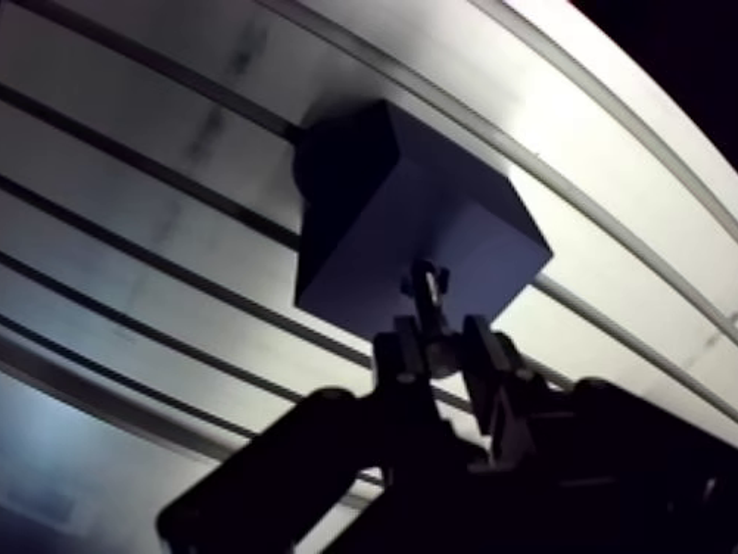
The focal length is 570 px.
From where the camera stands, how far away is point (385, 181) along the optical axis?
193 millimetres

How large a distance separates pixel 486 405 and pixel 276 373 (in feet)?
0.697

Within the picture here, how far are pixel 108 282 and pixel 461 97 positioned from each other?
0.696ft

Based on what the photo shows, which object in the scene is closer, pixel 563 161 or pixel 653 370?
pixel 563 161

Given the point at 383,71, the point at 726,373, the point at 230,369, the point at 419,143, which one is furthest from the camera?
the point at 726,373

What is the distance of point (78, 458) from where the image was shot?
367mm

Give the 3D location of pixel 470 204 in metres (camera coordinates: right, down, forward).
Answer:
(0.036, -0.026, 0.200)

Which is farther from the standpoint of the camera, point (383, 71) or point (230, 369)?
point (230, 369)

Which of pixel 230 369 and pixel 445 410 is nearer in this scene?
pixel 230 369

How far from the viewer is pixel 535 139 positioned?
0.851ft

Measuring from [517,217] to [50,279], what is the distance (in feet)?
0.854

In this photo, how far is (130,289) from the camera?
0.298 m

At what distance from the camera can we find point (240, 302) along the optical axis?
0.311 meters

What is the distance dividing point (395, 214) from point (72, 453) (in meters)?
0.318

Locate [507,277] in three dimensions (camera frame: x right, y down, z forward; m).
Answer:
(0.054, 0.000, 0.217)

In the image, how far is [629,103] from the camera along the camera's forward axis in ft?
0.818

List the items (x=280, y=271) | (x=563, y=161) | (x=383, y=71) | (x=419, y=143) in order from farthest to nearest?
(x=280, y=271) → (x=563, y=161) → (x=383, y=71) → (x=419, y=143)

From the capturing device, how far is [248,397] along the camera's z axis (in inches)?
13.76

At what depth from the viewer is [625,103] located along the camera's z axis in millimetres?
250

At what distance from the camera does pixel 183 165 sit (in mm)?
258

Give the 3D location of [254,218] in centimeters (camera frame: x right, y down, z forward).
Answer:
(-5.8, -3.0, 28.4)

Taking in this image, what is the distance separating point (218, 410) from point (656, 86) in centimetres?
32.2

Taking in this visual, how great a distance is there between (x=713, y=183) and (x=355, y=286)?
0.712ft
